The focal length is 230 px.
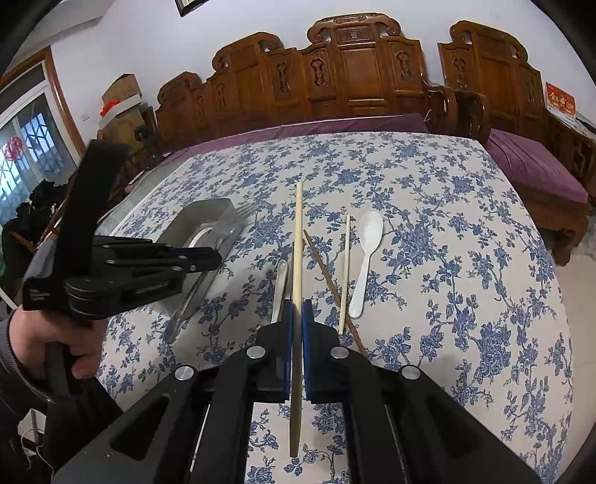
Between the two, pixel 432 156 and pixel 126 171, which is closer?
pixel 432 156

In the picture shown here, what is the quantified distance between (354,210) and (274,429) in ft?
1.051

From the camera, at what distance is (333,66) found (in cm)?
94.9

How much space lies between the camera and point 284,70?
1053 millimetres

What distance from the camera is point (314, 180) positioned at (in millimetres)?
448

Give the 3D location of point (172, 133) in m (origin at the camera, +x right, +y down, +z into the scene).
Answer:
(-1.078, -1.028, 1.594)

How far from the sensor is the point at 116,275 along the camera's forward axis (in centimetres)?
10.7

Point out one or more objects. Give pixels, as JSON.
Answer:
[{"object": "chopstick", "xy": [298, 231]}]

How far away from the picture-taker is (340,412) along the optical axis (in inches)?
6.68

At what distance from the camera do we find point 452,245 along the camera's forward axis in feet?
0.852

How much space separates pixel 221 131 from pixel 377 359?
5.574ft

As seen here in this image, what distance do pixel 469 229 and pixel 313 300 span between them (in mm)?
251

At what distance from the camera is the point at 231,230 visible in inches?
14.21

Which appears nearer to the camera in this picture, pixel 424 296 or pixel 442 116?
pixel 424 296

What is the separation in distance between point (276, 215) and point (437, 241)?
0.264 meters

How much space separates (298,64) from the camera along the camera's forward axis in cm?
100.6

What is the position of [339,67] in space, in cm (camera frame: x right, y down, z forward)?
(23.4, -100.8, 94.6)

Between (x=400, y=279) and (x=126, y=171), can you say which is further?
(x=126, y=171)
